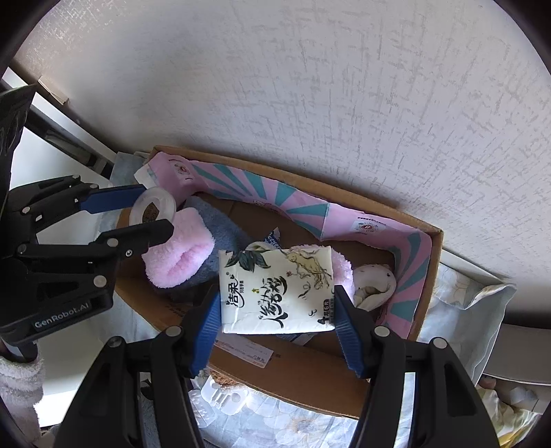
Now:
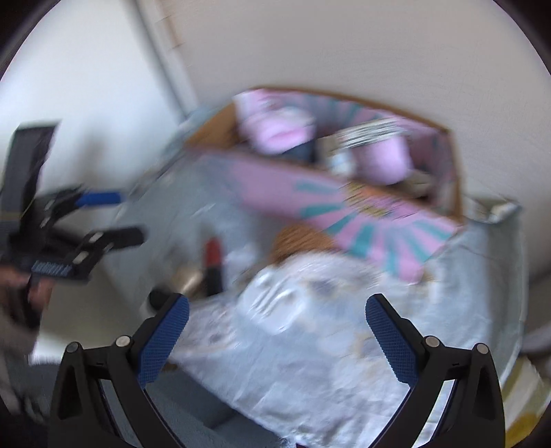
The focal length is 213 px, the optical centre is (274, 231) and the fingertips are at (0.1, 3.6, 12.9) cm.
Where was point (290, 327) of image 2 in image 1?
[241, 411]
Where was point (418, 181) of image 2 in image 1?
[374, 288]
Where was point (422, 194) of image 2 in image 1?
[373, 305]
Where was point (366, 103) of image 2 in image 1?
[302, 182]
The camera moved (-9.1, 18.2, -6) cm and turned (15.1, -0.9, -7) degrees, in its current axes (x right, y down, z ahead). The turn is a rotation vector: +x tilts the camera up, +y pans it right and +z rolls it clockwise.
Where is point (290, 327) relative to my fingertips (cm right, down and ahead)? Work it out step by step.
In image 1: (241, 411)
Lens distortion: too large to triangulate
Depth ≈ 20.3 cm
Right of the camera ≈ 1.6 cm
Down from the camera ≈ 9.9 cm
From the fingertips = (right, down, depth) - fingertips = (1.6, 9.9, 20.3) - (0.1, 3.6, 12.9) = (1.5, 6.3, 7.4) cm
Between the fingers? no
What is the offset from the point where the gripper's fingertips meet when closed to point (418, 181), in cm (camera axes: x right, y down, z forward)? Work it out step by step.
In image 1: (374, 288)
Lens distortion: too large to triangulate
Depth ≈ 21.3 cm
Right of the camera ≈ 17.9 cm
Down from the camera ≈ -6.2 cm
From the fingertips = (right, down, depth) - fingertips = (17.9, -6.2, 21.3) - (0.1, 3.6, 12.9) = (17.8, -9.8, 8.4) cm
Between the fingers? no
